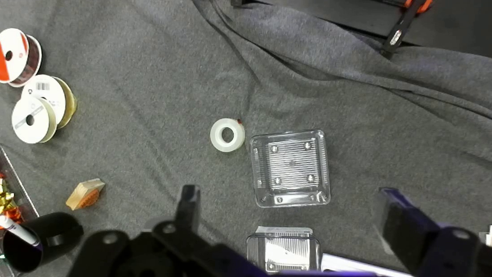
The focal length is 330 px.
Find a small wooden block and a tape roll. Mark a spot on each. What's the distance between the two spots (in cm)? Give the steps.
Small wooden block: at (84, 196), depth ~ 56.9 cm
Tape roll: at (226, 122), depth ~ 52.1 cm
Gap across the image ~ 27.3 cm
Depth gap = 56.9 - 52.1 = 4.8 cm
Total distance = sqrt(gap across the image**2 + depth gap**2) = sqrt(27.3**2 + 4.8**2) = 27.7 cm
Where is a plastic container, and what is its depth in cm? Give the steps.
Position in the image: (288, 153)
Edge pixels: (286, 132), (294, 206)
Size in pixels = sqrt((294 - 286)**2 + (206 - 132)**2) = 74 px
Actual size ~ 11.5 cm
Depth = focal length * actual size / size in pixels = 330 * 11.5 / 74 = 51.3 cm
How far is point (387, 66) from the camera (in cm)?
46.6
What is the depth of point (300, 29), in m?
0.491
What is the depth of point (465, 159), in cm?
45.4
